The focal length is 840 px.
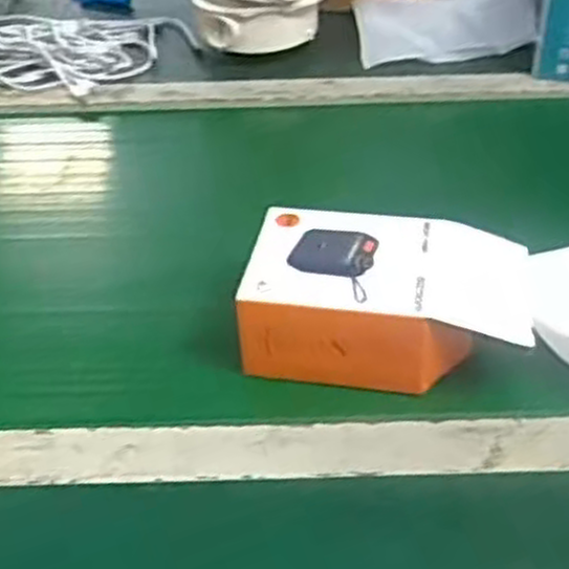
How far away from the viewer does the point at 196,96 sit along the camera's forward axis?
81.3 centimetres

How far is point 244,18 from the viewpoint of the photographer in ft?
2.67

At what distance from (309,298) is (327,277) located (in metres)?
0.02

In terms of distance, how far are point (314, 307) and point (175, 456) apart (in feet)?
0.38

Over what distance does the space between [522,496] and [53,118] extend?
58.5 cm

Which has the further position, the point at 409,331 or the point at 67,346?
the point at 67,346

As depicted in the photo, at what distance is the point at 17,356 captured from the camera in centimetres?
82.3

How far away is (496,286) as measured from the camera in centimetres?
50.1

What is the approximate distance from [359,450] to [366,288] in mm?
93

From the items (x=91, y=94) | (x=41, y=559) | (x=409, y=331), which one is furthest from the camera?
(x=91, y=94)

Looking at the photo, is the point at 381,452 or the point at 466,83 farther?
the point at 466,83

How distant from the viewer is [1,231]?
82.3 centimetres

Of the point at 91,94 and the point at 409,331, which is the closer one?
the point at 409,331

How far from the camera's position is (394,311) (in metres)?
0.48

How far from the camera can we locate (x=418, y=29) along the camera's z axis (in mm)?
862

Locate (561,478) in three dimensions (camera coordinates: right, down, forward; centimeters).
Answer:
(14.9, 10.4, 45.7)

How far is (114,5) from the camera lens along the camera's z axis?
1004mm

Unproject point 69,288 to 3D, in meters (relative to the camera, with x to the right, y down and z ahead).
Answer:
(-0.213, 0.004, 0.830)

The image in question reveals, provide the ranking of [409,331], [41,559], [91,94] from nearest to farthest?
[41,559] → [409,331] → [91,94]

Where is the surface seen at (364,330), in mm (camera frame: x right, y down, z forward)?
(46, 27, 488)

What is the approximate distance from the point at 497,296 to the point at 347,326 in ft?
0.30

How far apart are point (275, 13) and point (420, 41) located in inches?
6.08

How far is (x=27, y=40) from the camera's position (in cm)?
88.0
